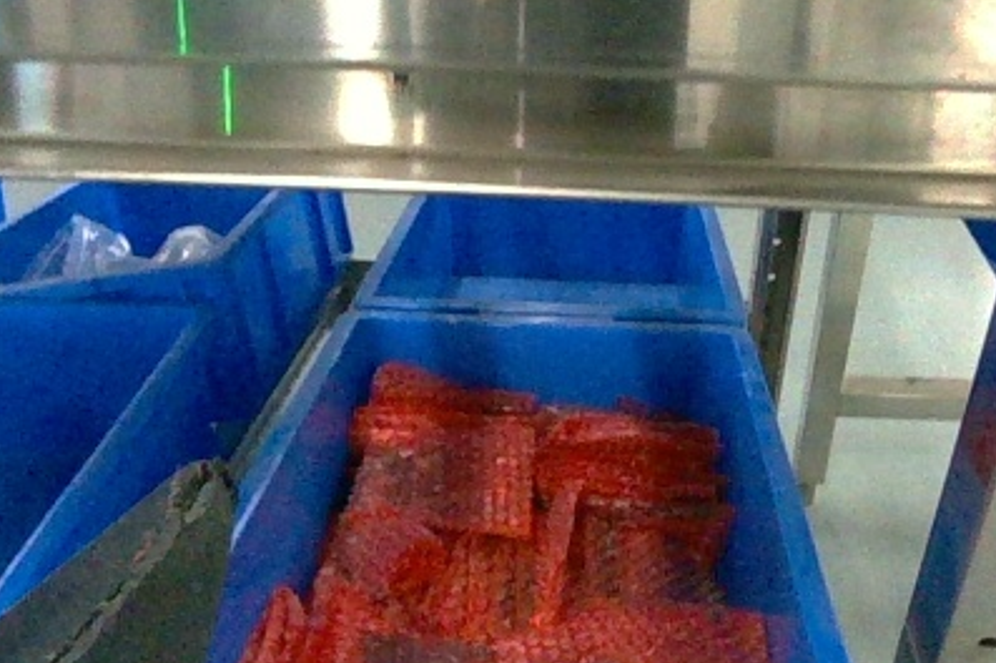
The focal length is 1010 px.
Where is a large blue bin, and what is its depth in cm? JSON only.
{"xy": [462, 252], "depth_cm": 133.5}
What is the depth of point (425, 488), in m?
0.75
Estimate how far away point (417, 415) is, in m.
0.82
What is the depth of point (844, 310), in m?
1.14
